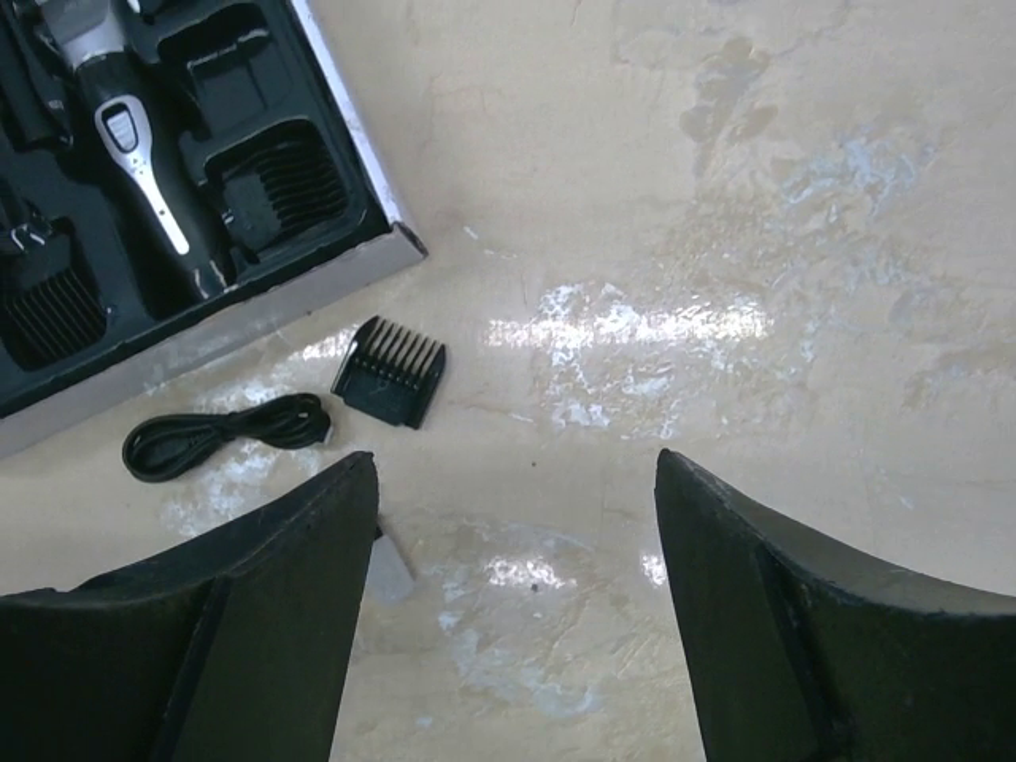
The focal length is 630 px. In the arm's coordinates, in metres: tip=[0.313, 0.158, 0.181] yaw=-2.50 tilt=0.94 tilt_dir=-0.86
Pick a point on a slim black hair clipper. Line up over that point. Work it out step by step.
Slim black hair clipper: at (124, 119)
Going straight down, the gripper lands at: (546, 445)
Offset right in the picture ≈ -0.192 m
Offset up in the picture ≈ 0.150 m
Picture right, in the arm's axes = (cos(yaw), sin(yaw)) = (cos(-2.50), sin(-2.50)) = (-0.801, -0.598)
Picture up, in the arm's axes = (-sin(yaw), cos(yaw)) = (0.598, -0.801)
Move = offset right · picture right + offset up · picture up = -0.192 · (-0.801, -0.598) + 0.150 · (0.598, -0.801) = (0.243, -0.005) m
New position = tip + move = (0.313, 0.158) + (0.243, -0.005) = (0.556, 0.153) m
Length of the move = √(0.243² + (-0.005)²) = 0.243 m
Already lined up (within 0.02 m)? 0.243 ≥ 0.02, so no
